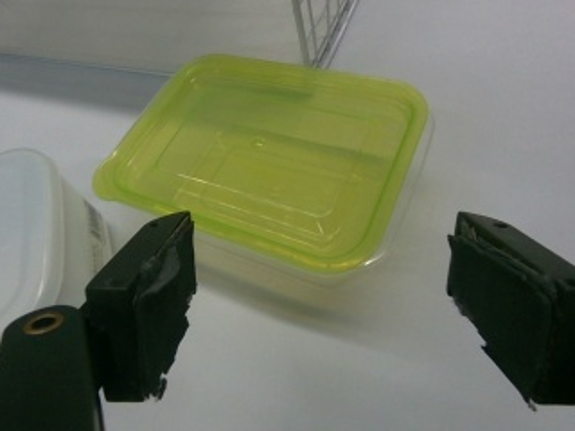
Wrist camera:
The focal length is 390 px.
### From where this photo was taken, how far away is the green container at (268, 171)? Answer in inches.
About 9.9 inches from the camera.

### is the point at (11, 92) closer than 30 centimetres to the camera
Nope.

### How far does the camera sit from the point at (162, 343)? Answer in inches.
Around 3.0 inches.

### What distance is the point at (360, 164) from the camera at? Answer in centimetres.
24.3 centimetres or so.

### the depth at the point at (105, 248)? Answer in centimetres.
I'd estimate 23.1 centimetres.

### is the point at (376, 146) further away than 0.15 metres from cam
Yep.

